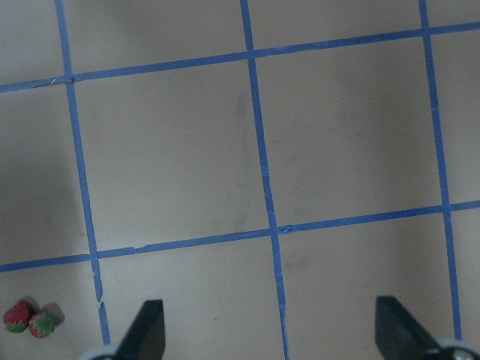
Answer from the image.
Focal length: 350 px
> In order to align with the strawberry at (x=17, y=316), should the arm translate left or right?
Confirmed: left.
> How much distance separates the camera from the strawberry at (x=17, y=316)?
Maybe 44.4 centimetres.
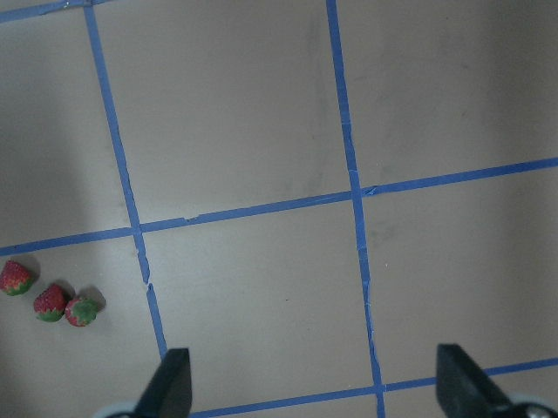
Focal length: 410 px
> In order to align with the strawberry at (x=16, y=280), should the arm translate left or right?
Confirmed: left.
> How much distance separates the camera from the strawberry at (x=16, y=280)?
Maybe 42.9 centimetres.
